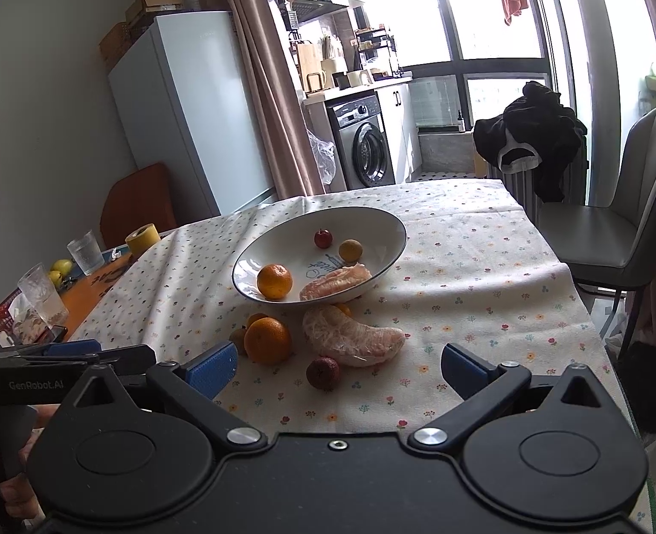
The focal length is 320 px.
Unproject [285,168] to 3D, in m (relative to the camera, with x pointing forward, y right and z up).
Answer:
(1.369, -0.191, 0.436)

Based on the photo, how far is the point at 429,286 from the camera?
0.311m

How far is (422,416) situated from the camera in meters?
0.200

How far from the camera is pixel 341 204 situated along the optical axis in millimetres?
572

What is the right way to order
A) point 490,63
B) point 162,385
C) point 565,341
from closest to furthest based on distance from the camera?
point 162,385 < point 565,341 < point 490,63

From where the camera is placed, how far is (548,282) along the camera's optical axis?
0.840 feet

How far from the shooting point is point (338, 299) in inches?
11.57

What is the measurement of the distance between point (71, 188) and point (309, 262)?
1344 mm

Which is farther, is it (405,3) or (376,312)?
(405,3)

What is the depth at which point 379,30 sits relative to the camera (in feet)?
7.324

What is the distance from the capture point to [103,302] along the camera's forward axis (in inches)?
18.83

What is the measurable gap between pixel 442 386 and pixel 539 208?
1163 mm

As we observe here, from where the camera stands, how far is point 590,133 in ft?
2.737

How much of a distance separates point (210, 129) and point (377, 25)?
226.2cm

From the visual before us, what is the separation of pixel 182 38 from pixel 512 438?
1337 mm

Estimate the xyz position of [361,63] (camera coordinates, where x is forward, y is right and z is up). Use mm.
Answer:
(2486, 290, 1863)

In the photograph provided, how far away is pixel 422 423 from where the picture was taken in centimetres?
19.5

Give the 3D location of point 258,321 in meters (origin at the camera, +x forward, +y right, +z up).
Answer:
(0.277, -0.062, -0.049)

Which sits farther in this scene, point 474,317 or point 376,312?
point 376,312

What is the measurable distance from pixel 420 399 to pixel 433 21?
2990mm

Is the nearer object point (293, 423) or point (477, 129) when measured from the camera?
point (293, 423)

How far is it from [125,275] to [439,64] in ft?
9.239

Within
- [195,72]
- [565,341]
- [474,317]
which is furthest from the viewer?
[195,72]
